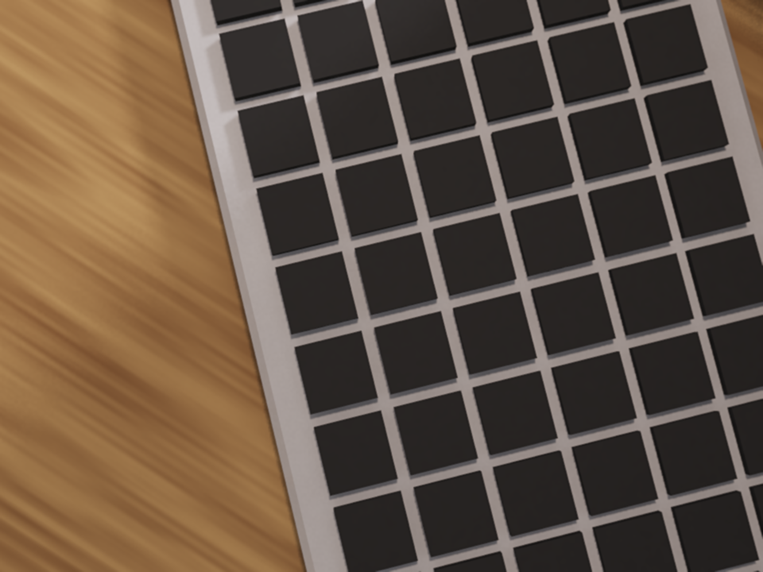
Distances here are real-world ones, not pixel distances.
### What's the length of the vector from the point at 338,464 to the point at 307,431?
Around 1.1 cm.

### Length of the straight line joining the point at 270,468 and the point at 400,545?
Estimated: 3.9 cm.

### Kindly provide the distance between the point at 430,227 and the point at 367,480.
6.1 cm or so.

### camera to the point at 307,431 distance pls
About 23.8 cm from the camera.

